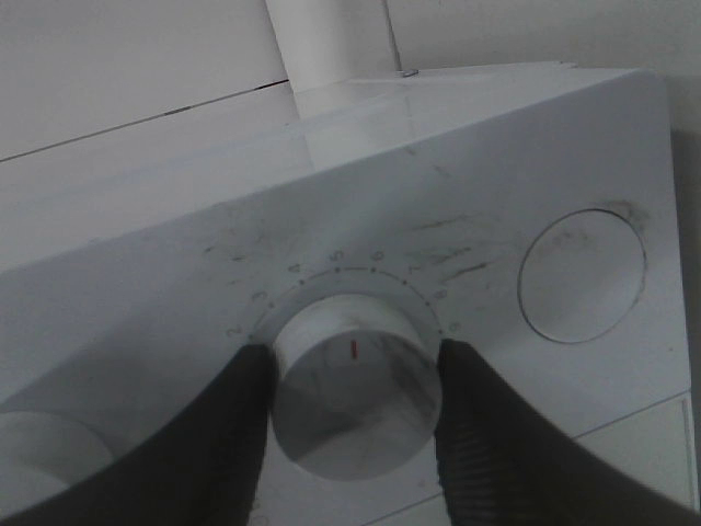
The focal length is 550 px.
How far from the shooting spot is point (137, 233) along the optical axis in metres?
0.111

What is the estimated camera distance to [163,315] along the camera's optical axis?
4.59 inches

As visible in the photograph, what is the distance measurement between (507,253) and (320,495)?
0.250ft

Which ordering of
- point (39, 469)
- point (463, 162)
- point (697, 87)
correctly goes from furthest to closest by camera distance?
1. point (697, 87)
2. point (463, 162)
3. point (39, 469)

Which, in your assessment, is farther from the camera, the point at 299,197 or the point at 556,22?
the point at 556,22

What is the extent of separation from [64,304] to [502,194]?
97mm

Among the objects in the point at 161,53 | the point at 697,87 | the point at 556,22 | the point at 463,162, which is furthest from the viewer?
the point at 161,53

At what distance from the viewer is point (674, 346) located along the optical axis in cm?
15.1

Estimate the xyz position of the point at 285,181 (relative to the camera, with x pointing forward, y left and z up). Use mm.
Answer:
(116, 14, 13)

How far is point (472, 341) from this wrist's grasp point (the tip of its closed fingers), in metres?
0.034

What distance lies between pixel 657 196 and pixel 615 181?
13 mm

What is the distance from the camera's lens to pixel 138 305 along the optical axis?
115mm

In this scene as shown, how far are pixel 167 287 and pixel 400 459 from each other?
0.202 ft

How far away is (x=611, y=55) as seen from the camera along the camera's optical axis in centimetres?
17.0

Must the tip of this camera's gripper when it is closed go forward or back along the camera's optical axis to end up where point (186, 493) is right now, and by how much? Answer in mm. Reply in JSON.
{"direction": "back", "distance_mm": 55}

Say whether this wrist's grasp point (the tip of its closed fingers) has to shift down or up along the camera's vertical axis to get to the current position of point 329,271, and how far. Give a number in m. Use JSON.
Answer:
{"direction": "up", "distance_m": 0.025}

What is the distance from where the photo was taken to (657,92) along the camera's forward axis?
5.13 inches

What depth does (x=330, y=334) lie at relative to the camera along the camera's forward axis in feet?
0.357

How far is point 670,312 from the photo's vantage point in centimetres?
14.8

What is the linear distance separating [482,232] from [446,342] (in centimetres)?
2.8

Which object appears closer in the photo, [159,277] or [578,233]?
[159,277]

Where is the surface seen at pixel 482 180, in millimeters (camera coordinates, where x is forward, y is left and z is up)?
(125, -30, 14)

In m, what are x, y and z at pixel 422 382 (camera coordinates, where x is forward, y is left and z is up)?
(0.113, -0.015, -0.029)

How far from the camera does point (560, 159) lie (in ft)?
0.422

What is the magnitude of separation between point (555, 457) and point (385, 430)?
4.6cm

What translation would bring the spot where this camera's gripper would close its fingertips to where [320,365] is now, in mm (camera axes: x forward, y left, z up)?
(-12, 6, 7)

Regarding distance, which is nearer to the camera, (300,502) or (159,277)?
(159,277)
